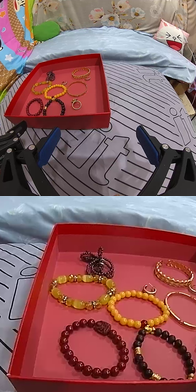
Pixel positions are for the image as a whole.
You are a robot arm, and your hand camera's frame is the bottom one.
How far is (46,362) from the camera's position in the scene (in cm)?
16.9

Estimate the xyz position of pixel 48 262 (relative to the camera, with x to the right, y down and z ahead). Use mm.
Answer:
(-56, -38, 235)

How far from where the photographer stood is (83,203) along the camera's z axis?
1.368 feet

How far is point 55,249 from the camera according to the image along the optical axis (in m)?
0.282

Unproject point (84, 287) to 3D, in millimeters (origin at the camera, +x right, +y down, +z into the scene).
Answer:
(-16, -8, 253)

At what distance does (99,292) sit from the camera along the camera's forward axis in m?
0.248

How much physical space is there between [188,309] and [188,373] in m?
0.094

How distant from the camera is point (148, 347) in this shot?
190 mm

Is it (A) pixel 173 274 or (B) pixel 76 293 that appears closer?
(B) pixel 76 293

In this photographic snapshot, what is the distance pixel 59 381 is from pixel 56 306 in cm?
12.4

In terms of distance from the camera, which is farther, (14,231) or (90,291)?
(14,231)

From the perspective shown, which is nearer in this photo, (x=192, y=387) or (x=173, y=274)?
(x=192, y=387)

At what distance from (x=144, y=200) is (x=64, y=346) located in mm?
460

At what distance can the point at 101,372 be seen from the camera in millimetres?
162

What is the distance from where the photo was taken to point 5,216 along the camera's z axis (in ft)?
1.280

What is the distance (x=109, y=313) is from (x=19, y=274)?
137 mm

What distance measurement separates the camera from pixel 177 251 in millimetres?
316
